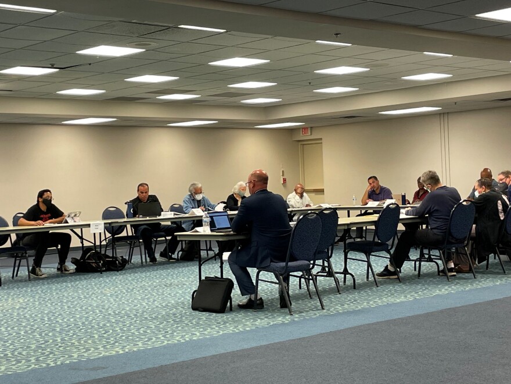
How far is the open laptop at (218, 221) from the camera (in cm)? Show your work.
Endpoints: (209, 221), (231, 221)
Physical size: about 23.1 cm
Size in the image = 231 - 209 = 22 px
Focal length: about 690 px
Depth = focal length * physical size / size in the image = 690 * 23.1 / 22 = 724.5 cm
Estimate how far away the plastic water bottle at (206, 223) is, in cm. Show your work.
Endpoints: (205, 212), (206, 232)
Physical size: about 23.0 cm
Size in the image = sqrt((206 - 205)^2 + (232 - 212)^2) = 20 px
Depth = focal length * physical size / size in the image = 690 * 23.0 / 20 = 793.5 cm
